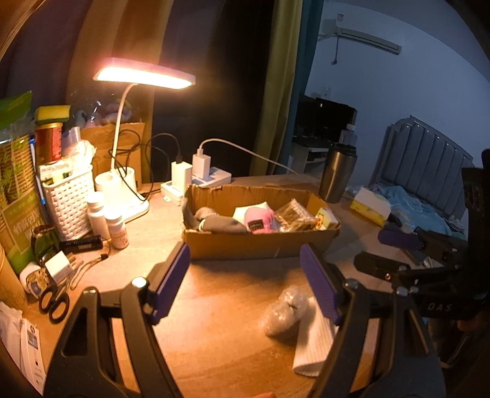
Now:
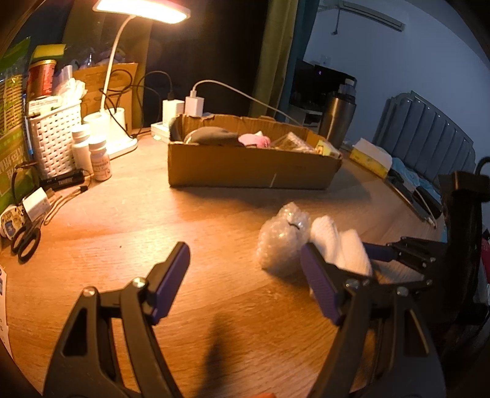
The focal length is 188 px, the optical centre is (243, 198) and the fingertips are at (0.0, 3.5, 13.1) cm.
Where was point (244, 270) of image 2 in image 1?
[252, 337]
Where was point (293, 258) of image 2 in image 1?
[291, 329]
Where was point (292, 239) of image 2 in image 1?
[290, 318]
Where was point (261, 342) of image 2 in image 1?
[264, 388]
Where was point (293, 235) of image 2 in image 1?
[291, 314]
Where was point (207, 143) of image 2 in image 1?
[219, 233]
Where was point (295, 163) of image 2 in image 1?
[296, 239]
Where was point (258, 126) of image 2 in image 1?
[263, 194]
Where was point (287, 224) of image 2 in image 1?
[287, 306]
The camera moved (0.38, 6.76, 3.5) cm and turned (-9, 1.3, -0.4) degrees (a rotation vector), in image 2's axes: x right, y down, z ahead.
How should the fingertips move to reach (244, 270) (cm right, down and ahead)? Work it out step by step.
Same point in image 1: (252, 337)
Lens distortion: too large to triangulate
Depth: about 16.5 cm
Right of the camera: about 0.1 cm
Down from the camera: about 6.7 cm
Offset = (right, down, depth) - fingertips = (0.1, 6.7, 16.5) - (0.0, 3.5, 13.1) = (0.1, 3.2, 3.4) cm
Between the fingers? no
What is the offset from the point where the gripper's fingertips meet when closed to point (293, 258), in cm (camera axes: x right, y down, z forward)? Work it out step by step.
Same point in image 1: (291, 329)
Lens distortion: too large to triangulate
Depth: about 15.7 cm
Right of the camera: about 4.5 cm
Down from the camera: about 5.4 cm
Offset = (right, down, depth) - fingertips = (4.5, 5.4, 15.7) - (0.0, 3.5, 13.1) = (4.5, 1.9, 2.6) cm
Between the fingers? no
